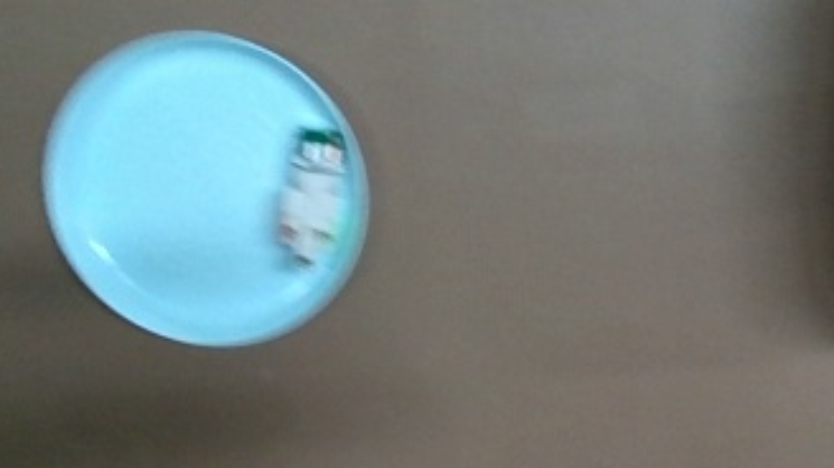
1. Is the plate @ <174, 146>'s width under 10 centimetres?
no
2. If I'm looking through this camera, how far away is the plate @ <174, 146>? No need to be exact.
I'd estimate 59 centimetres.
